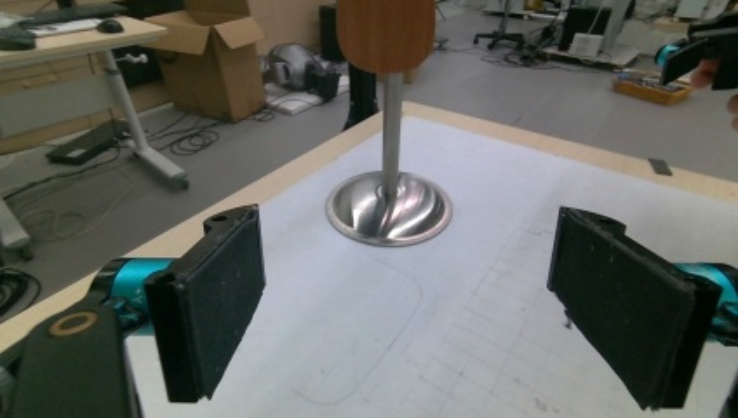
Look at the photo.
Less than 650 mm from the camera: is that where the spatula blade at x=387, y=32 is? Yes.
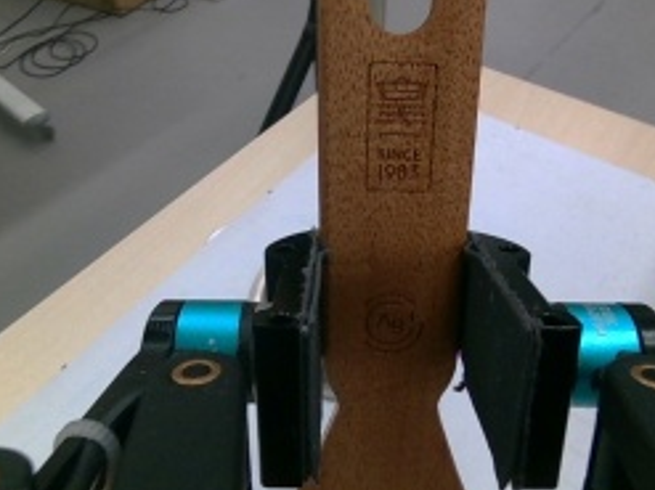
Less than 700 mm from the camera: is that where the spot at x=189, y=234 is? Yes.
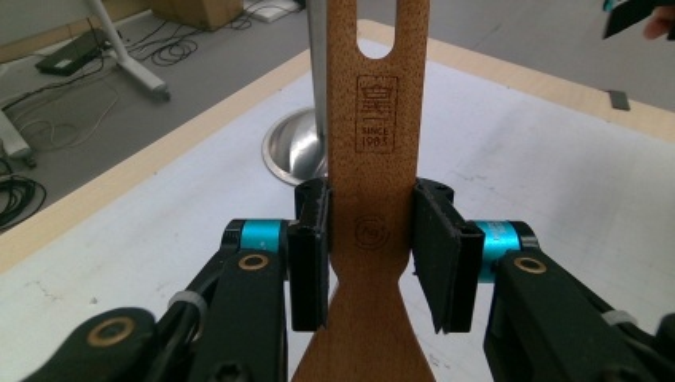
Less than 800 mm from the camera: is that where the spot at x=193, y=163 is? Yes.
